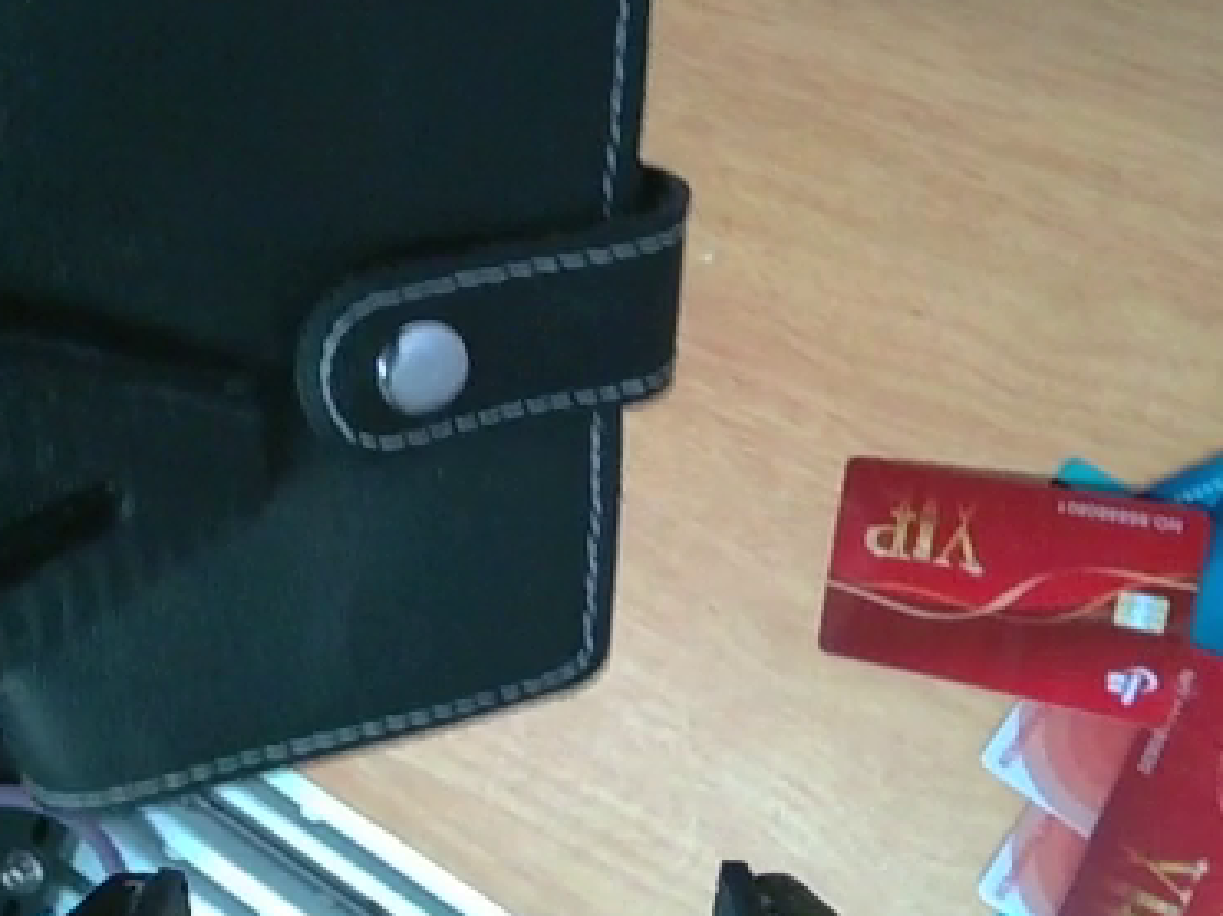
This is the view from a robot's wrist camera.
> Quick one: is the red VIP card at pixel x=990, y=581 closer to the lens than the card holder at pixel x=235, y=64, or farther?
farther
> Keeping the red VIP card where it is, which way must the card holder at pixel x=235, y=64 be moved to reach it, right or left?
right
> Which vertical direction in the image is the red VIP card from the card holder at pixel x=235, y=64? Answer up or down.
down
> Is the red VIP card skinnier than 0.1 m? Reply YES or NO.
YES
